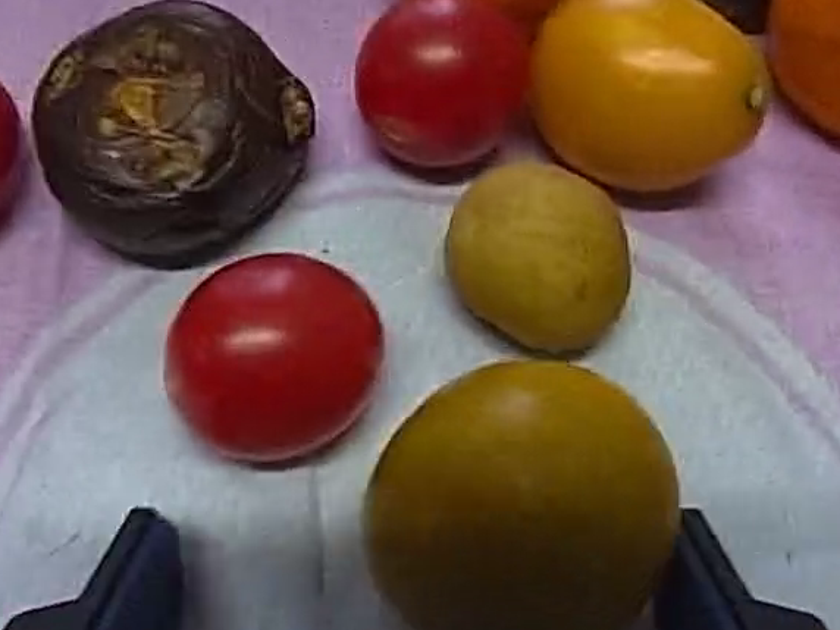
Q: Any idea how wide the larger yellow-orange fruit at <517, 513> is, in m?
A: 0.037 m
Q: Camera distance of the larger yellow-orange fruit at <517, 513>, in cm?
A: 9.5 cm
